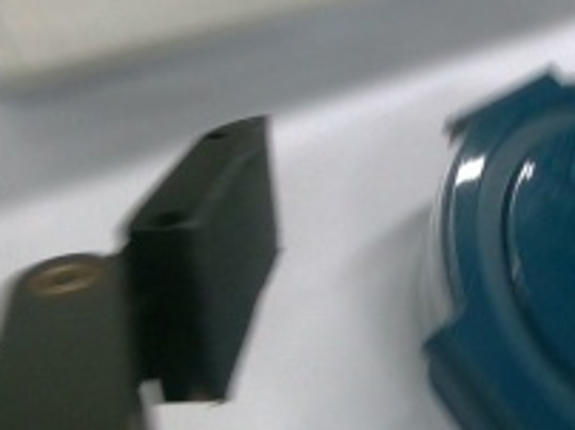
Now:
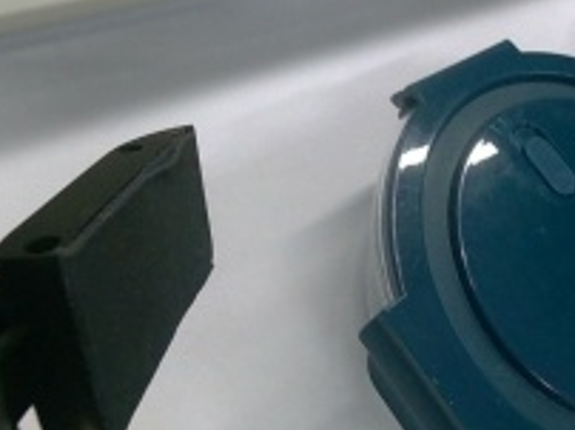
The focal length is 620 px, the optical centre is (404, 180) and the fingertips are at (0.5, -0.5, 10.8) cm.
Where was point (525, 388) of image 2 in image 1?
out of view
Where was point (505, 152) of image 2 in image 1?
[551, 175]
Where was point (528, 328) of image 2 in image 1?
out of view
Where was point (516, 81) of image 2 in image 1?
[560, 106]
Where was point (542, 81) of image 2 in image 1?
out of view
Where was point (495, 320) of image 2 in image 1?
[548, 333]
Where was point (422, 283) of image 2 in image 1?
[479, 298]
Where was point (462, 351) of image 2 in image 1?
[519, 362]
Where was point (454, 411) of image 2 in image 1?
[514, 416]
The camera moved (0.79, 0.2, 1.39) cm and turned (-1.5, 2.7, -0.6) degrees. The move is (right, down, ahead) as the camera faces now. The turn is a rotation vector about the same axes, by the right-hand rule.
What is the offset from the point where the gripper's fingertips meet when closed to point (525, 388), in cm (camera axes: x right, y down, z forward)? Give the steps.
In image 1: out of view, so can't triangulate
Estimated depth ≈ 16.4 cm
Right of the camera = (x − centre x) × depth / focal length = (525 − 404) × 16.4 / 620 = 3.2 cm
Down from the camera = (y − centre y) × depth / focal length = (388 − 180) × 16.4 / 620 = 5.5 cm
Offset = (right, down, depth) − fingertips = (3.2, 5.5, 16.4) − (0.5, -0.5, 10.8) = (2.7, 6.0, 5.6) cm
Is that point where the fingertips would close? no
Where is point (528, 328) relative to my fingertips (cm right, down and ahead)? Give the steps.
In image 1: out of view, so can't triangulate
Estimated depth ≈ 16.9 cm
Right of the camera = (x − centre x) × depth / focal length = (528 − 404) × 16.9 / 620 = 3.4 cm
Down from the camera = (y − centre y) × depth / focal length = (328 − 180) × 16.9 / 620 = 4.0 cm
Offset = (right, down, depth) − fingertips = (3.4, 4.0, 16.9) − (0.5, -0.5, 10.8) = (2.9, 4.5, 6.1) cm
Is that point where the fingertips would close? no
